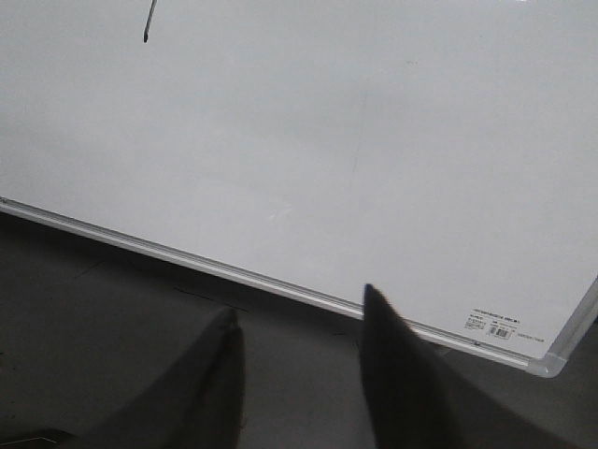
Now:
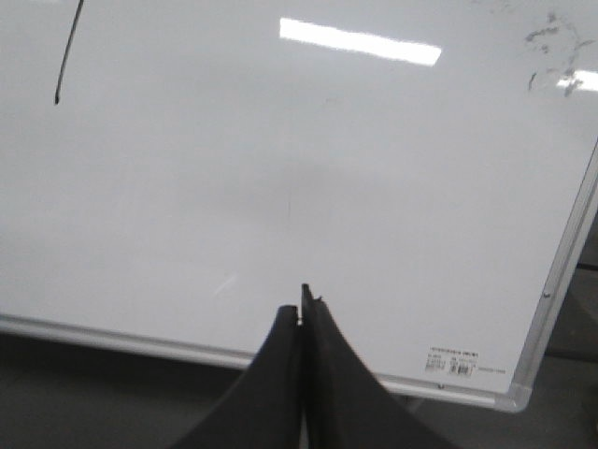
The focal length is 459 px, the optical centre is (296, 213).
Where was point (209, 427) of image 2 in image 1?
on the gripper
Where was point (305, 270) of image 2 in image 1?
[362, 223]
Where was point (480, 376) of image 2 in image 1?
[518, 341]
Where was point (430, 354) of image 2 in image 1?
[472, 314]
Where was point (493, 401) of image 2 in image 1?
[526, 364]
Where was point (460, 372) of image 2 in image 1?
[498, 334]
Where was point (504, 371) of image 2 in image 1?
[542, 340]
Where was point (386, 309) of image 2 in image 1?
[435, 268]
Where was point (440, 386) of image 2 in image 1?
[476, 343]
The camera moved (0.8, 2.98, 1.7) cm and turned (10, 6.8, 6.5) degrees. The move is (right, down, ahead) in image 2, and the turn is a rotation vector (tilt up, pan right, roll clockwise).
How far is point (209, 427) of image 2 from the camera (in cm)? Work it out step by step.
Match in image 1: it moves with the camera, so can't triangulate
Depth by eye: about 6.6 cm
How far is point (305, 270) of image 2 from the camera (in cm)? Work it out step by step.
Match in image 1: (362, 223)
Lens distortion: small
Without the rotation = (362, 223) rotated by (-10, -6.8, -6.5) degrees = (313, 299)
Shift in y = 299 - 270 = 29 px
Pixels from centre = 299 - 213 = 86 px
Depth = (focal length * move down - pixels from centre * move ahead) / shift = (459 * 2.98 - 86 * 1.7) / 29 = (1367.82 - 146.2) / 29 = 1221.62 / 29 = 42.1 cm
